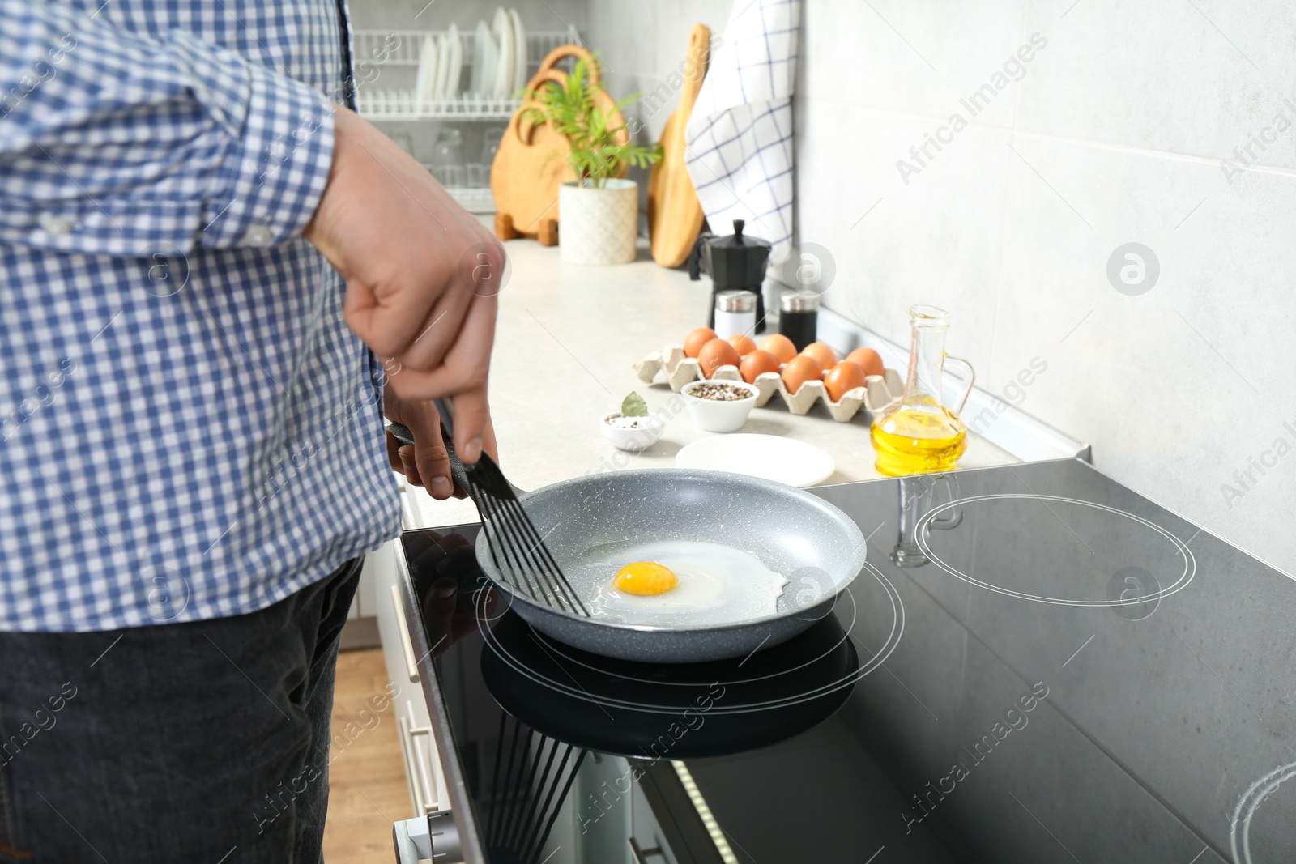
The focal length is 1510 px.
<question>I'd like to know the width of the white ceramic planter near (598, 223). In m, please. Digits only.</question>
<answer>0.14</answer>
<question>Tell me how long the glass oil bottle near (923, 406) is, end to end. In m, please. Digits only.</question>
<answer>0.15</answer>
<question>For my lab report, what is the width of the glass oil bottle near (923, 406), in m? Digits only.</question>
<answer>0.07</answer>
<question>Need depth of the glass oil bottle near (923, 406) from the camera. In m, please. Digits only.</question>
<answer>1.32</answer>
